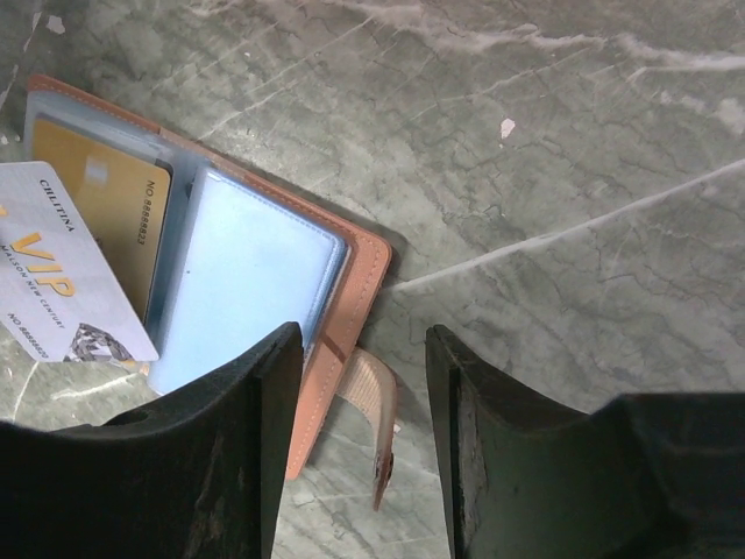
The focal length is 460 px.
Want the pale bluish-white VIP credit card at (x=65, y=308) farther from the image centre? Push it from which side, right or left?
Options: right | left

right

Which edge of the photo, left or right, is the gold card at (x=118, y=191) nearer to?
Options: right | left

left

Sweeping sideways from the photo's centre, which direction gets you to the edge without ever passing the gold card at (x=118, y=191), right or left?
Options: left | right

right

